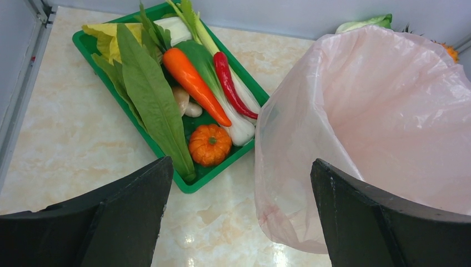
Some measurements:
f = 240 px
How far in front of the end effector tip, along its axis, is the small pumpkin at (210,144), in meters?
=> Close to 0.178 meters.
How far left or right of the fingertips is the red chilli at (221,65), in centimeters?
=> Close to 3.5 centimeters to the left.
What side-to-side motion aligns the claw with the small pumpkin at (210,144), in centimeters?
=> Something like 5.2 centimeters to the left.
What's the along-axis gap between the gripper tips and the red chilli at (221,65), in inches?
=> Close to 12.2 inches.
